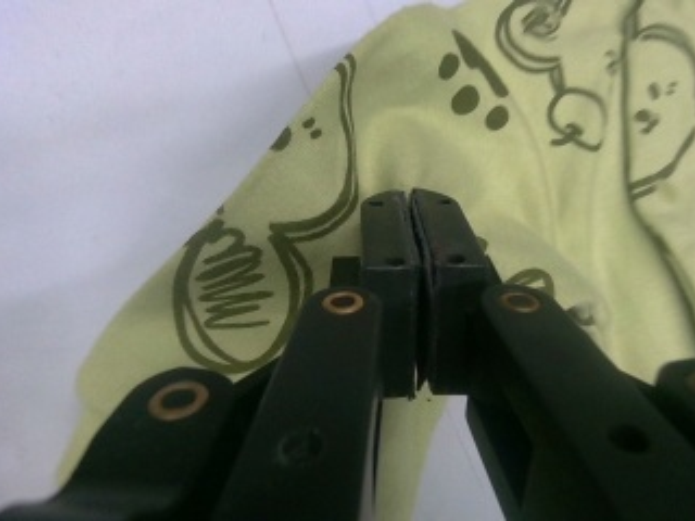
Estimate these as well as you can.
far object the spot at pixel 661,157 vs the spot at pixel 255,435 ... The spot at pixel 661,157.
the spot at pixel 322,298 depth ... 8.2 cm.
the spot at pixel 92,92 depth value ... 14.4 cm.
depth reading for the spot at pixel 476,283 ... 8.5 cm.
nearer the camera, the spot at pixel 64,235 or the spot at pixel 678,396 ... The spot at pixel 678,396.
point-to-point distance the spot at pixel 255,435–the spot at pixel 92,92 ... 13.0 cm.
